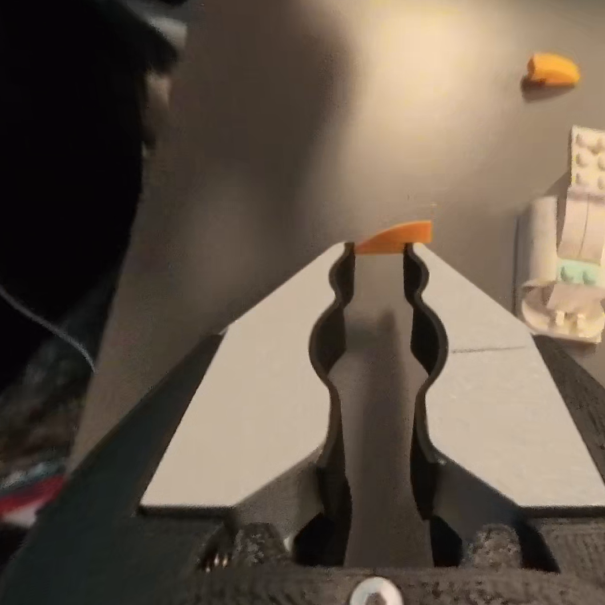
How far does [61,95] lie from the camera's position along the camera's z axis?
0.282m

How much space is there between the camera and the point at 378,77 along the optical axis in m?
0.187

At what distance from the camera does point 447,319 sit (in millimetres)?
96

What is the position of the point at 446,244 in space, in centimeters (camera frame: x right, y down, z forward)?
(5.6, -2.2, 16.8)

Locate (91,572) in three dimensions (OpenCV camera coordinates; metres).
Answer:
(-0.025, 0.033, 0.064)

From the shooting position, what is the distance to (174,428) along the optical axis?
0.081 metres

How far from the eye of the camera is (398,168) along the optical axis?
0.176m

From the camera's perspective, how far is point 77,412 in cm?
31.3

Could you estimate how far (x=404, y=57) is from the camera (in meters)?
0.189

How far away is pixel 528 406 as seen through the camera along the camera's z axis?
0.074 meters

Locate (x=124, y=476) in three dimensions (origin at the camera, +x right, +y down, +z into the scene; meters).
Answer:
(-0.025, 0.026, 0.075)

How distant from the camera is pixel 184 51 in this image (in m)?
0.193
